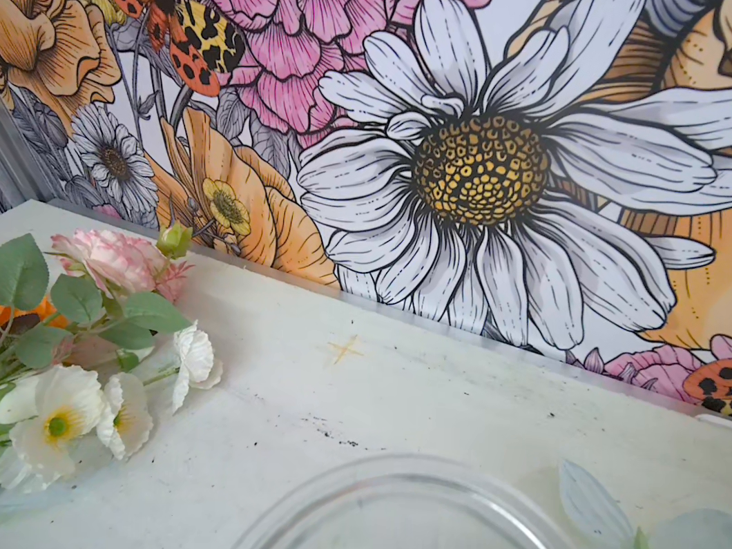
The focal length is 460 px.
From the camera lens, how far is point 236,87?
42.8cm

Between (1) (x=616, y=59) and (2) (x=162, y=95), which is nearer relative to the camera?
(1) (x=616, y=59)

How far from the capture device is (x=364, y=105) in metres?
0.367

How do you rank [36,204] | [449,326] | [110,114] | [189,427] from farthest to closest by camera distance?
[36,204]
[110,114]
[449,326]
[189,427]

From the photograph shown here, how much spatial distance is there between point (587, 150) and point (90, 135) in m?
0.548

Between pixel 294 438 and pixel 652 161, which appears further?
pixel 294 438

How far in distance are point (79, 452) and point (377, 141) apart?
30.9cm

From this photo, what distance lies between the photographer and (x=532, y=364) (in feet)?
1.184

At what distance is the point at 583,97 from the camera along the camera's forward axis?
11.07 inches

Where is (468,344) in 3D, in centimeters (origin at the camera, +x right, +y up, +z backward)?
(8.8, -5.8, -38.6)

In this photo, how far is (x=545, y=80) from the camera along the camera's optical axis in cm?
28.9

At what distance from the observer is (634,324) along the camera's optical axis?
13.08 inches

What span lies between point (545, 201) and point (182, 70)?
0.336 metres

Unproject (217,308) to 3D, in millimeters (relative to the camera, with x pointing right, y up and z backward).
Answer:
(-140, -34, -456)

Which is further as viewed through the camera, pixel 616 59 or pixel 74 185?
pixel 74 185

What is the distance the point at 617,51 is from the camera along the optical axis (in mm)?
262

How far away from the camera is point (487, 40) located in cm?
29.7

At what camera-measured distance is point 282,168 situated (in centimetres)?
44.9

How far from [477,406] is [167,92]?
0.394 meters

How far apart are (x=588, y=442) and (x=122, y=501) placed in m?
0.319

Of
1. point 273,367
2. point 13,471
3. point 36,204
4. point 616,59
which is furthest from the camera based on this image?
point 36,204

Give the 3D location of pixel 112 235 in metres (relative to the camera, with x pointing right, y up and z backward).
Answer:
(-0.192, 0.025, -0.380)

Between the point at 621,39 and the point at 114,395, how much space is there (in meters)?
0.372
